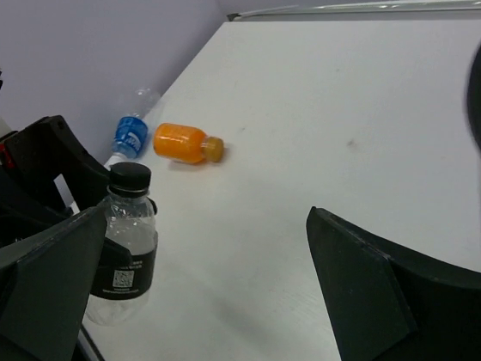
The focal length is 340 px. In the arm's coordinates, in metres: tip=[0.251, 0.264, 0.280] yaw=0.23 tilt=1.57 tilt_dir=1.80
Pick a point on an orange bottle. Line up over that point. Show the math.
Orange bottle: pixel (182, 143)
Going straight down, the gripper lands at: (344, 349)
Error right in the image ≈ -0.167 m
Error up in the image ≈ 0.315 m
Image right, in the arm's axes = (cos(yaw), sin(yaw)) = (cos(0.23), sin(0.23)) = (0.974, 0.228)
Image up, in the arm's axes = (-sin(yaw), cos(yaw)) = (-0.228, 0.974)
Move = error right * image right + error up * image up = -0.167 * (0.974, 0.228) + 0.315 * (-0.228, 0.974) = (-0.234, 0.269) m
New position = tip + move = (0.251, 0.264) + (-0.234, 0.269) = (0.017, 0.533) m
Distance to move = sqrt((-0.234)^2 + 0.269^2) = 0.357 m
Lined up before the move (within 0.02 m)? 0.357 >= 0.02, so no
